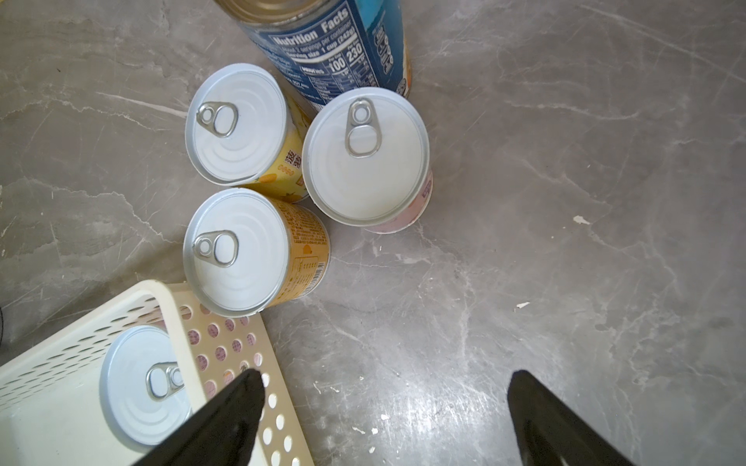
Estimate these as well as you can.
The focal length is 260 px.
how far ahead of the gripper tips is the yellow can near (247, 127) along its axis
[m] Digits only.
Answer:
0.118
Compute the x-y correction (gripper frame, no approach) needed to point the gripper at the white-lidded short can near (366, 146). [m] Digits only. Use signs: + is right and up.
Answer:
-0.009, 0.062
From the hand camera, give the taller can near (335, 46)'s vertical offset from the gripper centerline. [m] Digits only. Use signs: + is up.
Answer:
0.107
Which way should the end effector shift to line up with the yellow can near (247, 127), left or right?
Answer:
left
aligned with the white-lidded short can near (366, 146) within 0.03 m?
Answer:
No.
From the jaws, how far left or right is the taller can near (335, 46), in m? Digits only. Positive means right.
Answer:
-0.022
